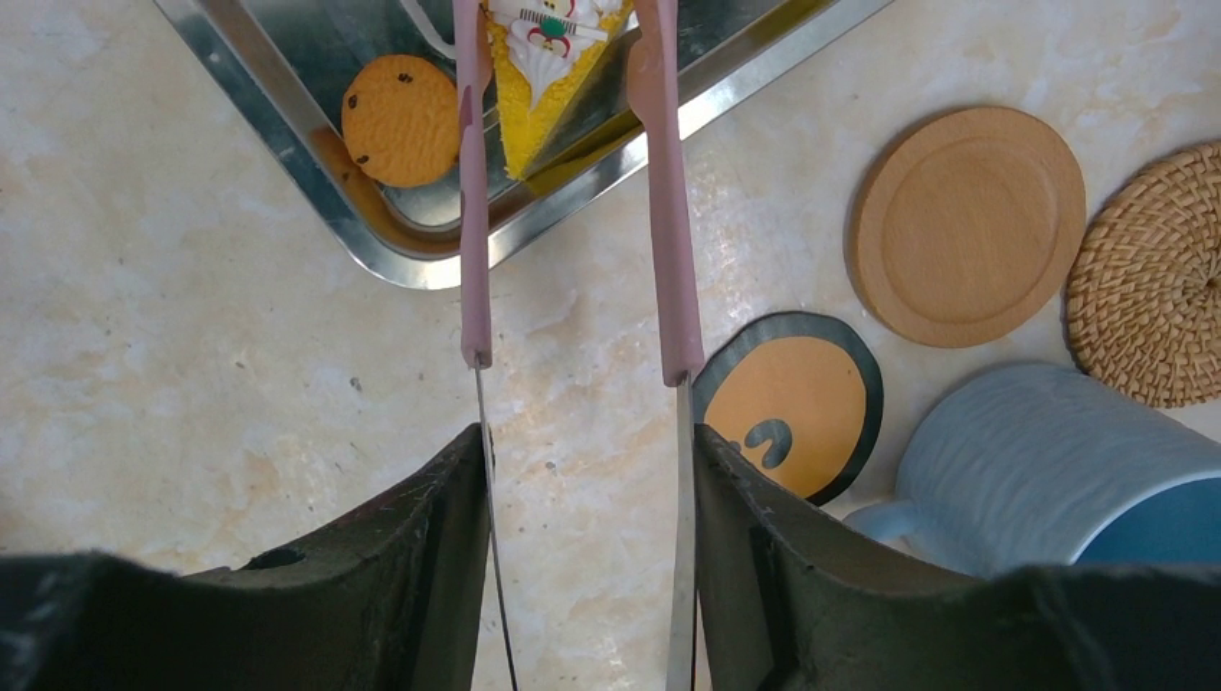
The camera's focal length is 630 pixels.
Relative to the blue mug, the black-rimmed orange coaster near x=789, y=403 is on the left in the image.
Relative to the yellow cake slice, the black-rimmed orange coaster near x=789, y=403 is on the right in the image.
If the wicker coaster near x=1159, y=274 were picked up and set down at the yellow cake slice, it would have traveled across the image to the left.
Toward the black-rimmed orange coaster near x=789, y=403, the wooden coaster near x=966, y=223 must move in the image in this vertical direction: down.
The direction the metal tray near x=418, y=267 must move sideways to be horizontally centred in the image is right.
Looking at the image, the orange cookie is positioned relative to the black-rimmed orange coaster near x=789, y=403 in this vertical direction: up.
